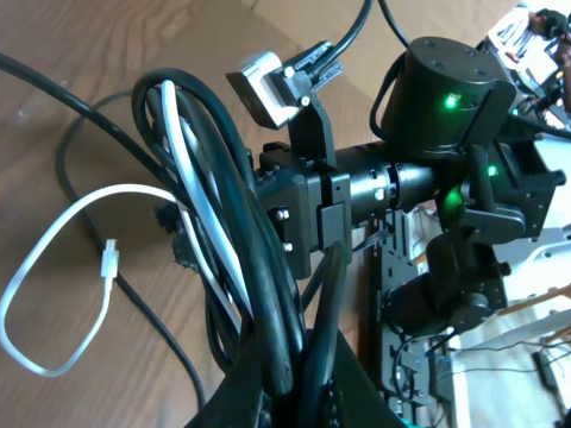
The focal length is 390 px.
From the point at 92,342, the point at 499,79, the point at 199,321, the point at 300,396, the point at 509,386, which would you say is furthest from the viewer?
the point at 509,386

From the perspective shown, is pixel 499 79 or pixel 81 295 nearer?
pixel 499 79

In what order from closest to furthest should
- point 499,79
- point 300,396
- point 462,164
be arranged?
point 300,396, point 499,79, point 462,164

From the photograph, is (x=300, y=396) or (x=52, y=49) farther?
(x=52, y=49)

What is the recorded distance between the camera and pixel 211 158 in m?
0.09

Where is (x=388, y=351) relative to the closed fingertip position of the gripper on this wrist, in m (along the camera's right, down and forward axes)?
(0.111, 0.118, 0.325)

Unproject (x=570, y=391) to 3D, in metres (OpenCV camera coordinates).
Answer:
(1.375, 0.859, 1.786)

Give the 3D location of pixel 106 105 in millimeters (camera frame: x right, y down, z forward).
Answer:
(-202, -123, 444)

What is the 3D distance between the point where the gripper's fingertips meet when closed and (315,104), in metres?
0.17

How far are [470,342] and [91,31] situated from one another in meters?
1.77

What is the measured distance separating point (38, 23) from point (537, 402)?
2.15m

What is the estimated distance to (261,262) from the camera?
7.9 cm

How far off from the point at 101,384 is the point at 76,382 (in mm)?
17

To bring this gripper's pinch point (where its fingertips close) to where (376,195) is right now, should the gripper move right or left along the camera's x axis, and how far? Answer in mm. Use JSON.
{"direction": "right", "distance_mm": 58}

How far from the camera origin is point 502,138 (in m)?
0.28

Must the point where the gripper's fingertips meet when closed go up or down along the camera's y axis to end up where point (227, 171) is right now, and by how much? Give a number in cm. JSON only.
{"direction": "up", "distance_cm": 4.3}

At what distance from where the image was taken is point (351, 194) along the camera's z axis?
0.24 m

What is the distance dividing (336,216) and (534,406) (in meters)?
1.97

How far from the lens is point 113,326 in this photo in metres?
0.32

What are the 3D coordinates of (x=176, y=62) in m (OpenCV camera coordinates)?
(-0.156, -0.218, 0.560)

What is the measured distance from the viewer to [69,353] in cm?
29.1

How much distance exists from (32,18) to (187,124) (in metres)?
0.49

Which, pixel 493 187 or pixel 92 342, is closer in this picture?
pixel 493 187

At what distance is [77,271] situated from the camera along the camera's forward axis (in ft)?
1.07

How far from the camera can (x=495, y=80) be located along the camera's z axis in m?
0.22

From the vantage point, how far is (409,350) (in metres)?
0.43

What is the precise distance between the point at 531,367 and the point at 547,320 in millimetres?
394
